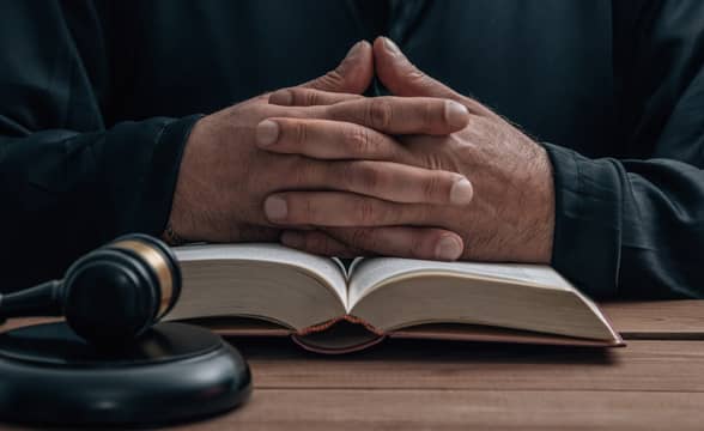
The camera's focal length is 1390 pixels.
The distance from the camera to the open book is 744 millimeters.
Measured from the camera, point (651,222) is 944 millimeters away.
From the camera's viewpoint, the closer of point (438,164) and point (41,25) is point (438,164).
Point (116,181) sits 937 millimeters from the camera.
